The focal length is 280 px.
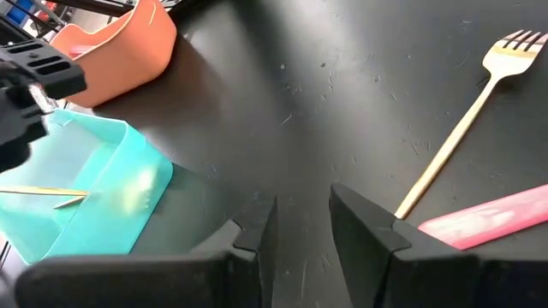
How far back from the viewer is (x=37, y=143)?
0.32 m

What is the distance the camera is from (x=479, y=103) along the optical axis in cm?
18.3

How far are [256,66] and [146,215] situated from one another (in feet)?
0.63

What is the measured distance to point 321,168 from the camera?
213 millimetres

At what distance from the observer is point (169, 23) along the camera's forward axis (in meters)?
0.42

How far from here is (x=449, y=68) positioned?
209 millimetres

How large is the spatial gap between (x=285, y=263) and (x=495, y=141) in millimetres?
154

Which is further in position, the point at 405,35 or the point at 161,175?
the point at 161,175

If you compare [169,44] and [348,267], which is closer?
[348,267]

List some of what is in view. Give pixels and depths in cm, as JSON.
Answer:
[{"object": "pink handle", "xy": [492, 216], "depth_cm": 14.7}, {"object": "loose gold fork", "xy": [467, 120], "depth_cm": 18.2}]

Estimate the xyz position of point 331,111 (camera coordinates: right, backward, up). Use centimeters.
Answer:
(5.0, -23.6, 3.4)

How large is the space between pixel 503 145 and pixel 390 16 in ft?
0.52

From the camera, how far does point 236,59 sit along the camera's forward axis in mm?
338

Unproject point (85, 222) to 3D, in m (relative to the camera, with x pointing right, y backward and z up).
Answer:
(-0.145, -0.214, -0.054)

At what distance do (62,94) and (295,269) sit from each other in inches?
8.13

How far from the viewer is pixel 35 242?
0.797 ft

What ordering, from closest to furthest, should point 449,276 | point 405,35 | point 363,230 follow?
point 449,276
point 363,230
point 405,35

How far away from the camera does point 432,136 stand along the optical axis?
0.19 m
